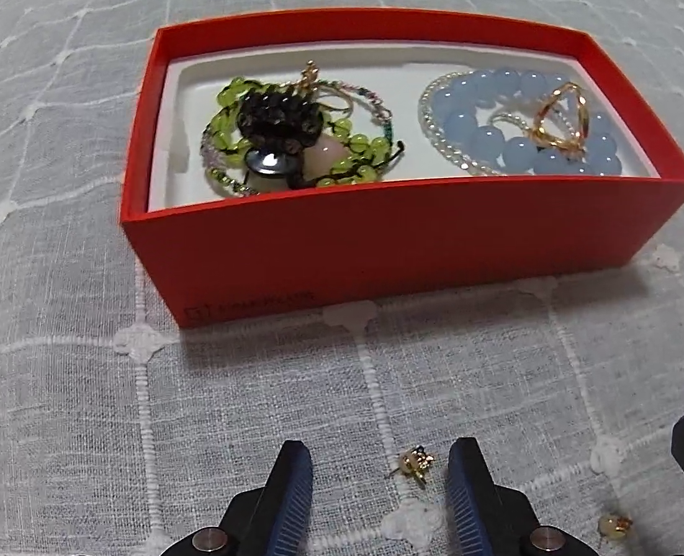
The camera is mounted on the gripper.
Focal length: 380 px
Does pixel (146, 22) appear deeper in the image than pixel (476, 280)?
Yes
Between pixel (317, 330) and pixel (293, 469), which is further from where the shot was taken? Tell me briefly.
My answer is pixel (317, 330).
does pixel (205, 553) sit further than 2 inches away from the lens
Yes
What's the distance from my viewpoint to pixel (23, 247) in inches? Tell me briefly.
Its depth is about 6.0 inches.
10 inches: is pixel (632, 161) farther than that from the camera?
No
